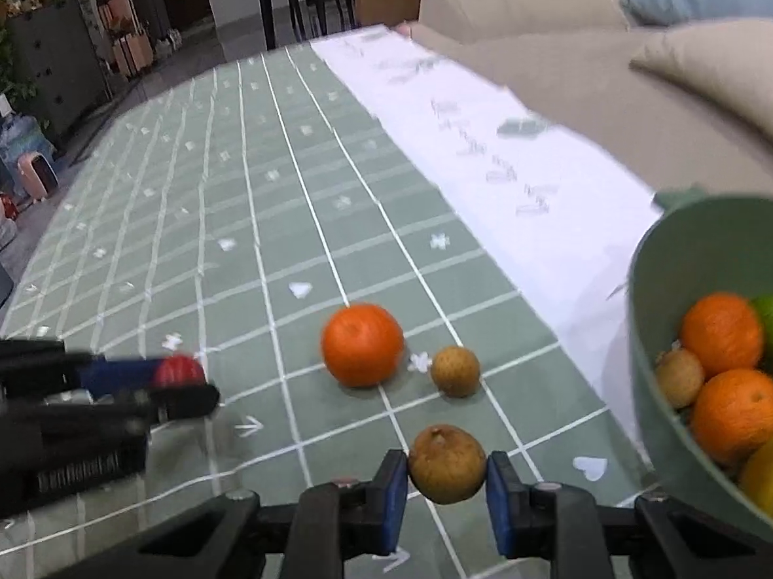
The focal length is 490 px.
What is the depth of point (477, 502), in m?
0.207
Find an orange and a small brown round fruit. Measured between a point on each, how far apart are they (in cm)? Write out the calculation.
Orange: pixel (362, 341), depth ≈ 23.4 cm
Small brown round fruit: pixel (446, 459), depth ≈ 13.3 cm
Offset in the image plane ≈ 5.3 cm
Depth offset = 23.4 - 13.3 = 10.1 cm
Straight-line distance = √(offset in the image plane² + depth offset²) = √(5.3² + 10.1²) = 11.4 cm
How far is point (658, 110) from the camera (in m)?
0.445
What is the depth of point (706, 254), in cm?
21.8
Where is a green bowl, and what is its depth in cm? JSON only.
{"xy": [748, 246], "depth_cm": 21.9}
